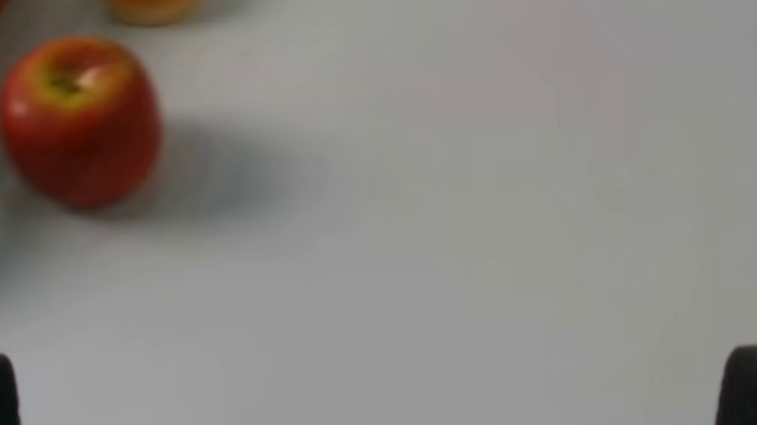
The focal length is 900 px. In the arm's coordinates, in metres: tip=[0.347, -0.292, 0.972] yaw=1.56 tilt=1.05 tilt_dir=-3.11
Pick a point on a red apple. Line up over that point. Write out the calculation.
Red apple: at (82, 121)
Spot straight below the gripper: below the image
Error right in the image ≈ -0.138 m
Error up in the image ≈ 0.221 m
Image right, in the arm's axes = (cos(yaw), sin(yaw)) = (cos(1.56), sin(1.56)) = (0.011, 1.000)
Image up, in the arm's axes = (-sin(yaw), cos(yaw)) = (-1.000, 0.011)
Move = error right × image right + error up × image up = -0.138 × (0.011, 1.000) + 0.221 × (-1.000, 0.011) = (-0.223, -0.136) m
Goal = tip + move = (0.347, -0.292) + (-0.223, -0.136) = (0.124, -0.428) m
Distance to move = √((-0.223)² + (-0.136)²) = 0.261 m
Lined up before the move (within 0.02 m)? 0.261 ≥ 0.02, so no
